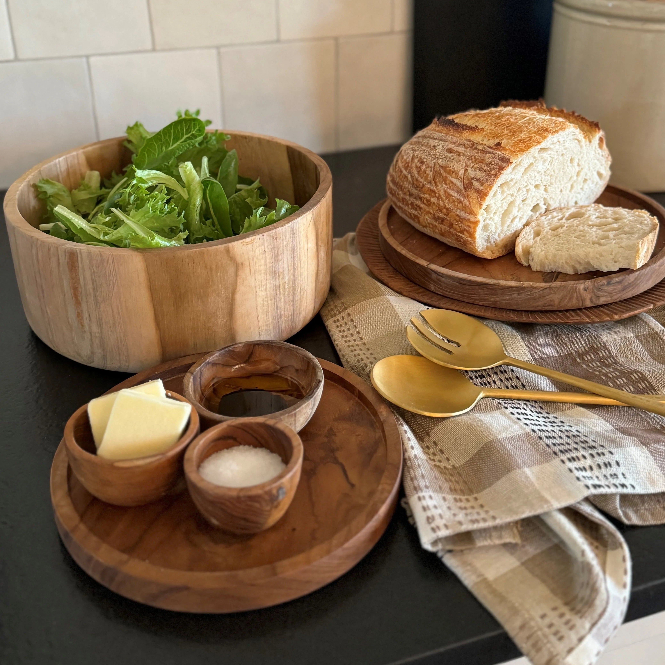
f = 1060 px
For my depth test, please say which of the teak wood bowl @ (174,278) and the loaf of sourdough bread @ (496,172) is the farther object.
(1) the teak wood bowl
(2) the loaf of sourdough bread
2

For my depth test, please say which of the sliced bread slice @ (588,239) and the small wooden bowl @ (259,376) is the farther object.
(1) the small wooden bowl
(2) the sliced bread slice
2

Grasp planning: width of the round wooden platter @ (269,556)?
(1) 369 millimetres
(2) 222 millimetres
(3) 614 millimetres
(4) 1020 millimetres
2

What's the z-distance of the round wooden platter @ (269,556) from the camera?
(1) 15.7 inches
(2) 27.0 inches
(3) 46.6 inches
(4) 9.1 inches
2

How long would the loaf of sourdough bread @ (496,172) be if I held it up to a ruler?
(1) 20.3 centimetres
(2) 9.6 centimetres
1

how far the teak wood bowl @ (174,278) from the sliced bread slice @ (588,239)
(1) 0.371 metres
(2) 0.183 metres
1

